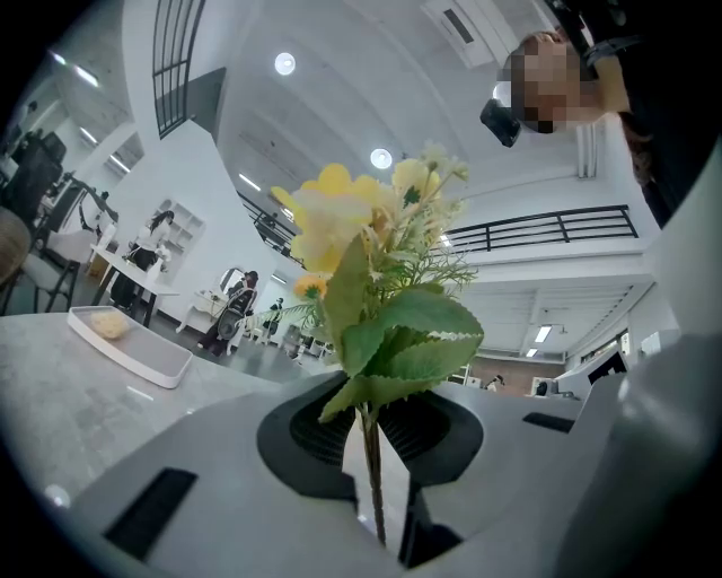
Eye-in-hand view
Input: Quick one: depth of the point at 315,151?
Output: 445 cm
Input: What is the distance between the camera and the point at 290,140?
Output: 418 cm
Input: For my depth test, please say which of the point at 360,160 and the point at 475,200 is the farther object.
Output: The point at 360,160
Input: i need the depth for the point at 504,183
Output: 281 cm
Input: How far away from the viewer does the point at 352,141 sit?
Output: 395 cm
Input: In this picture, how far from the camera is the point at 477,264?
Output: 221 cm
